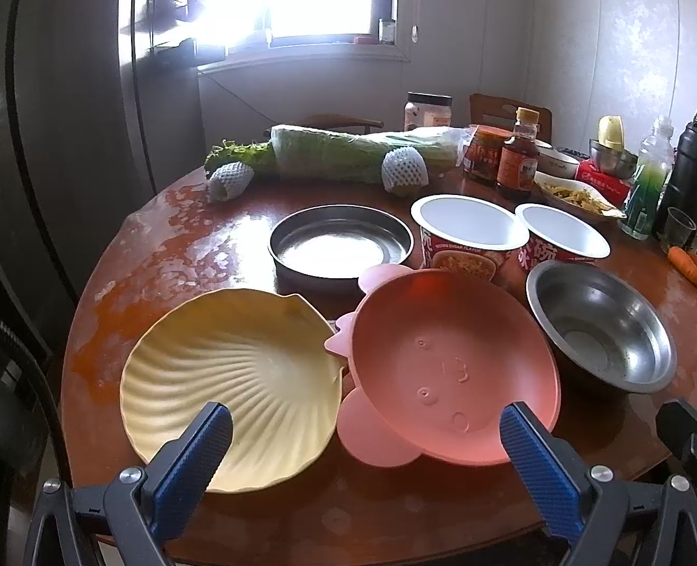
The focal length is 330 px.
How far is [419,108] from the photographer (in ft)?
1.905

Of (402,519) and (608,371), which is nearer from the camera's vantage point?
(402,519)

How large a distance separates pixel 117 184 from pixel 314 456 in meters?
0.952

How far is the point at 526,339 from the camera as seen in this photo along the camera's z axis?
20.0 centimetres

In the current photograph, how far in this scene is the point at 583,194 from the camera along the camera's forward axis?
459mm

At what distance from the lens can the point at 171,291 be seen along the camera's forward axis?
0.279 metres

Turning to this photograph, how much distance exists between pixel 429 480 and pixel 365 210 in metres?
0.281

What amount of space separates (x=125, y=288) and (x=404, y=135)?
1.442ft

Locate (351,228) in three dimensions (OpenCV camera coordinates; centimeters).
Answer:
(0.3, -6.0, 35.7)

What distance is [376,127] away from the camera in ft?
4.261

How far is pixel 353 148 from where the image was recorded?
0.440 meters

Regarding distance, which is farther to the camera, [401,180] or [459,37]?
[459,37]

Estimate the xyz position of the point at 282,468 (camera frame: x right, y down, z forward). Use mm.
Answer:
(-35, 93, 143)

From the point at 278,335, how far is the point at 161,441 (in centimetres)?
10.9

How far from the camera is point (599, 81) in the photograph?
31.15 inches

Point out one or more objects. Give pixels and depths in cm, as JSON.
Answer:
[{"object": "flat steel pan", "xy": [340, 246], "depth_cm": 33.4}, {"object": "pink pig-faced bowl", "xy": [446, 365], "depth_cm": 20.4}, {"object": "round wooden table", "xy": [319, 513], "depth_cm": 13.5}, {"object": "steel bowl", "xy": [603, 330], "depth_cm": 22.7}, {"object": "yellow shell-shaped plate", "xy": [229, 386], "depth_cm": 19.1}]

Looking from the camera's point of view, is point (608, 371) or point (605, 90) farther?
point (605, 90)

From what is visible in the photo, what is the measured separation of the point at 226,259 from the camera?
320 millimetres
